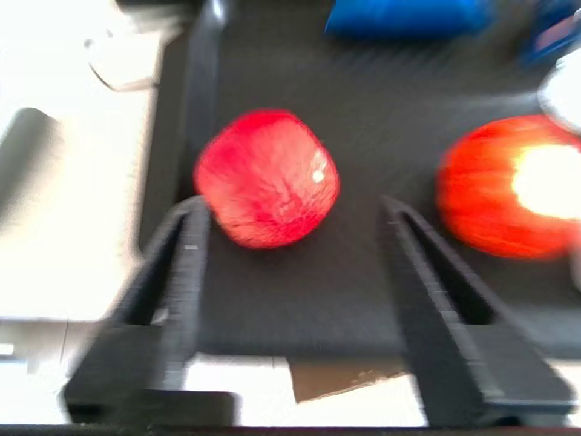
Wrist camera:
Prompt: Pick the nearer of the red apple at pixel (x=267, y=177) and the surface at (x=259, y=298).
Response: Looks like the red apple at pixel (x=267, y=177).

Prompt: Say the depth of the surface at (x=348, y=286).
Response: Its depth is about 10.7 inches.

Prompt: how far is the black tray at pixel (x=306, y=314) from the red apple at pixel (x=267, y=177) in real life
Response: It's about 3.9 inches.

